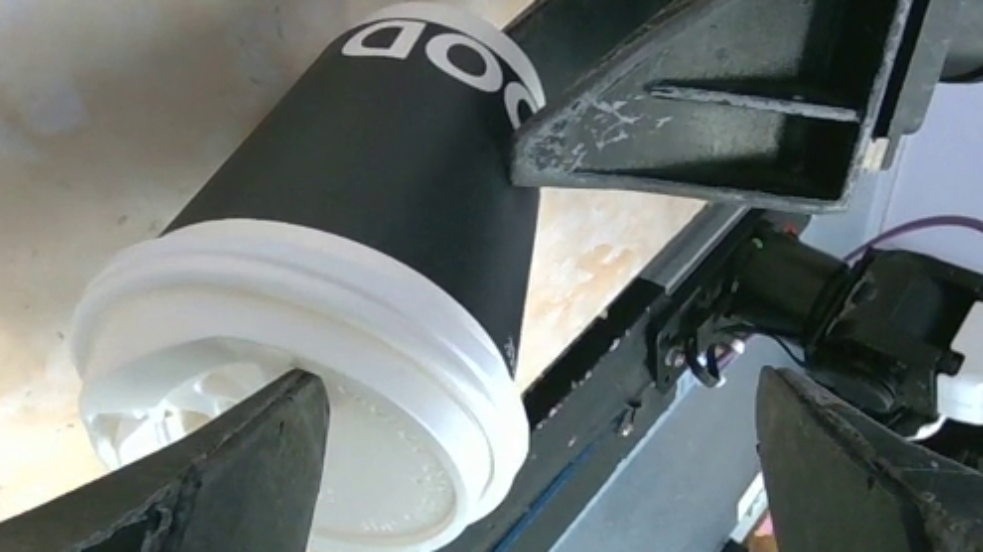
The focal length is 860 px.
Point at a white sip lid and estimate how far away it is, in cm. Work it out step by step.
Pixel: (231, 300)
Edge pixels: (83, 292), (516, 472)
Apparent size = sqrt((516 - 83)**2 + (472 - 292)**2) = 469 px
Real size ~ 8.2 cm
Distance from the camera = focal length * real size / apparent size = 860 * 8.2 / 469 = 15.0 cm
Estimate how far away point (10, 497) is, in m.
0.219
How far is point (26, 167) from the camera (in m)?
0.186
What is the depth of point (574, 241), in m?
0.395
